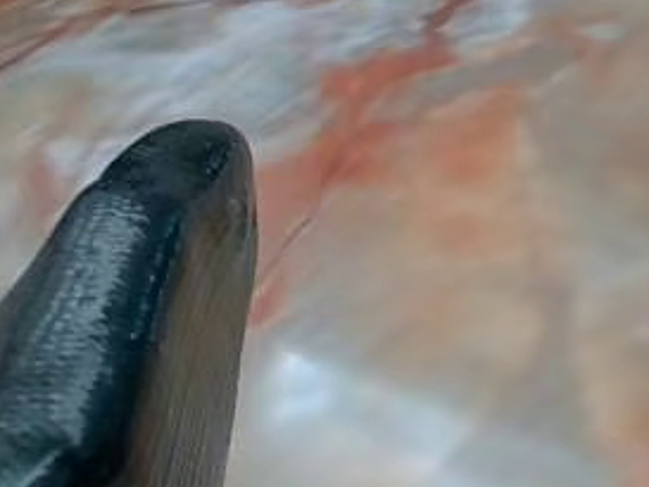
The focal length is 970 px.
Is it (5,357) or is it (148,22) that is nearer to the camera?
(5,357)

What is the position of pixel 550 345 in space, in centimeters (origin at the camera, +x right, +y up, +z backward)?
(5.6, -2.5, -23.8)

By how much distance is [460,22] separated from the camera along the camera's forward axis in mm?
435

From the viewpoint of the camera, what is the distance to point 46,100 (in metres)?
0.458

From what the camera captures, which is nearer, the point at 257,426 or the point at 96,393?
the point at 96,393

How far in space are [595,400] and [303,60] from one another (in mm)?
253

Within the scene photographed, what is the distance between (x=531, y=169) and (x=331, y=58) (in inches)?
5.74

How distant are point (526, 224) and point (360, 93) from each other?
126 mm

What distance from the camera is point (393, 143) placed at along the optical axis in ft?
1.138

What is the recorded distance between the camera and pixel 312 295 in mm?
278

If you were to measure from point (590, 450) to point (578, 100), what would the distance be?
0.563 ft

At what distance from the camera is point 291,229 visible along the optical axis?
0.311 meters

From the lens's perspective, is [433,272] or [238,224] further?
[433,272]

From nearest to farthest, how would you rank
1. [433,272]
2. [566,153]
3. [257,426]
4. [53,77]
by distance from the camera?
[257,426]
[433,272]
[566,153]
[53,77]

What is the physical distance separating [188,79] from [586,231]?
0.738 ft

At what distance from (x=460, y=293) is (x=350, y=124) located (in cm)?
12.3

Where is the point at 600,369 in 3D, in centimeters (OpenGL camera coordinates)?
(6.5, -3.0, -22.8)

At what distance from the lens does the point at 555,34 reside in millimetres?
401

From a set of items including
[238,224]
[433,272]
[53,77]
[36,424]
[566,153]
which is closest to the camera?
[36,424]

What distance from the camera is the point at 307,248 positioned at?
0.299m

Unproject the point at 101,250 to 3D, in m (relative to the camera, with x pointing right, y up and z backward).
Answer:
(-0.016, 0.000, -0.070)

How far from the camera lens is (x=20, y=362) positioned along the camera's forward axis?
63 mm

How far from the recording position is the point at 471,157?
0.327 m
